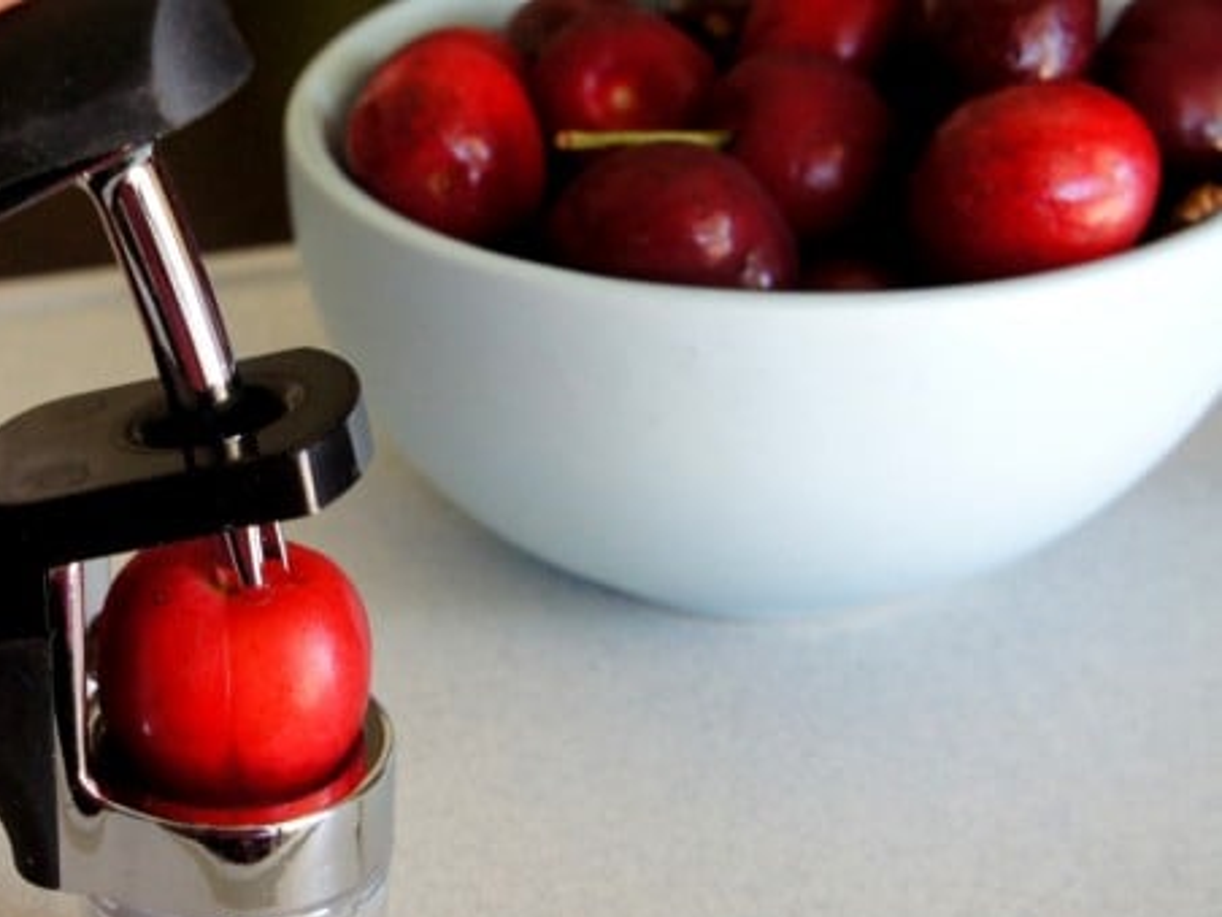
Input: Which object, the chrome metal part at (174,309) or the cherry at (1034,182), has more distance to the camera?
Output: The cherry.
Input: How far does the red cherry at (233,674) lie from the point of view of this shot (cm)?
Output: ~25.5cm.
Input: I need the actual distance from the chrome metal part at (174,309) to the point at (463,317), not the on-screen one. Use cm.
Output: ~7.6cm.
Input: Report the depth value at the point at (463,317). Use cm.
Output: ~31.1cm.
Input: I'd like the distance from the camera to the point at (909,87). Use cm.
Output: ~34.8cm.
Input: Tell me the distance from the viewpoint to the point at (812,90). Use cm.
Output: ~32.7cm.
